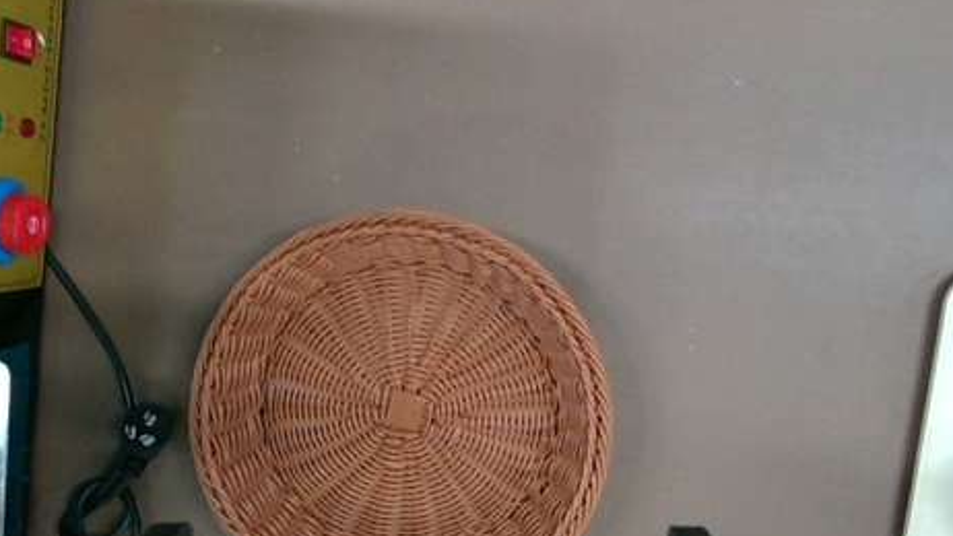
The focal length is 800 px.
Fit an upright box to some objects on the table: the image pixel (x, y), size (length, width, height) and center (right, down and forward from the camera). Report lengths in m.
- black power plug: [147, 427], [0.042, 0.031, 0.032], [-0.243, 0.122, 0.600] m

